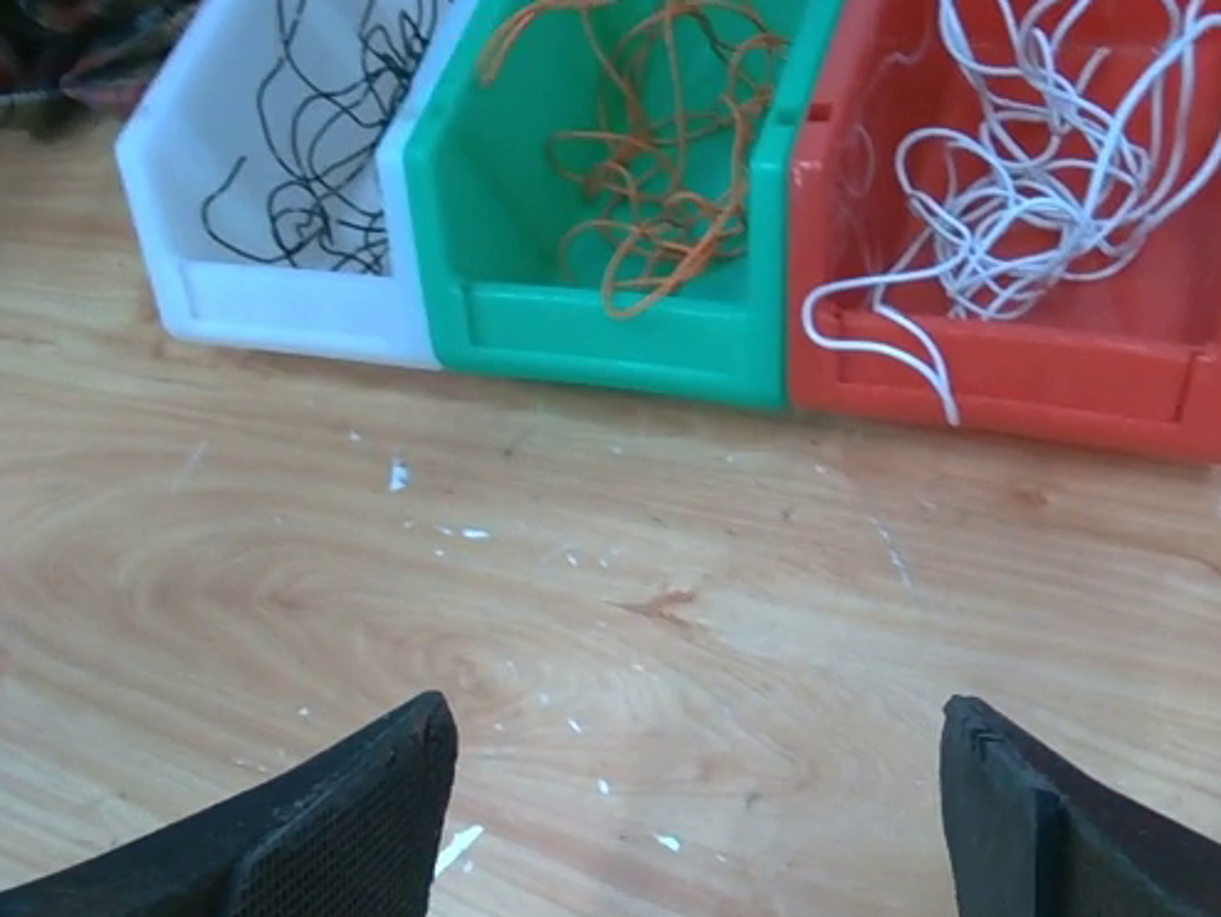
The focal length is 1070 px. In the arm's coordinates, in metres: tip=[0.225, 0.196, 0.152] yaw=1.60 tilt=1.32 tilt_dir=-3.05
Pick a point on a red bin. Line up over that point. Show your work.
Red bin: pixel (1064, 371)
Spot straight below the gripper: (860, 896)
Error right in the picture ≈ 0.065 m
Error up in the picture ≈ 0.121 m
Picture right, in the arm's axes = (cos(yaw), sin(yaw)) = (cos(1.60), sin(1.60)) = (-0.029, 1.000)
Picture up, in the arm's axes = (-sin(yaw), cos(yaw)) = (-1.000, -0.029)
Move = error right × picture right + error up × picture up = 0.065 × (-0.029, 1.000) + 0.121 × (-1.000, -0.029) = (-0.123, 0.061) m
Goal = tip + move = (0.225, 0.196) + (-0.123, 0.061) = (0.102, 0.257) m
Length of the move = √((-0.123)² + 0.061²) = 0.137 m
Lined up before moving (within 0.02 m)? 0.137 ≥ 0.02, so no
